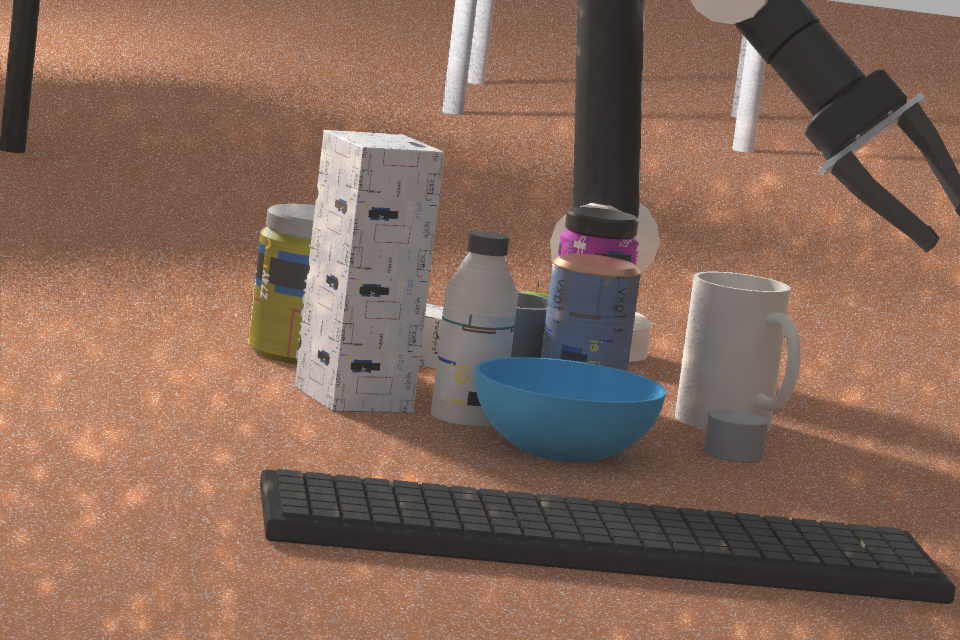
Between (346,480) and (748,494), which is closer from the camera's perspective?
(346,480)

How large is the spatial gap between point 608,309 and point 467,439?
6.07 inches

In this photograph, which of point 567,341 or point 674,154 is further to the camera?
point 674,154

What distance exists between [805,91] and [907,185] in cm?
145.7

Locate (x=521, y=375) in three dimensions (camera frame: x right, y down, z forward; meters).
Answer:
(0.030, 0.041, 2.362)

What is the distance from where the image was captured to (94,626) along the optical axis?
1755 mm

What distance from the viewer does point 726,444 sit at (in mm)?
2352

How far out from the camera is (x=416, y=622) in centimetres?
183.9

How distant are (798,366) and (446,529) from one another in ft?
1.66

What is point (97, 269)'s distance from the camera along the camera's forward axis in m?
2.79

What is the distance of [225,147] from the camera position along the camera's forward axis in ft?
11.89

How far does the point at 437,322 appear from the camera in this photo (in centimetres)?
254.2

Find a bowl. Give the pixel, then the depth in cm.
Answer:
[562, 417], 224.4 cm

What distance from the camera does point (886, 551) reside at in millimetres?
2069

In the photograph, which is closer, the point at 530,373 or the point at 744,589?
the point at 744,589

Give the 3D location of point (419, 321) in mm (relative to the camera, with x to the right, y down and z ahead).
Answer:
(-44, 1, 2367)

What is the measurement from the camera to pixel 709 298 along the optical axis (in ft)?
8.01

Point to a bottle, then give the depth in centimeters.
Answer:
(473, 327), 235.0 centimeters

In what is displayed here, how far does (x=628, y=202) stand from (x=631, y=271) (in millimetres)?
265
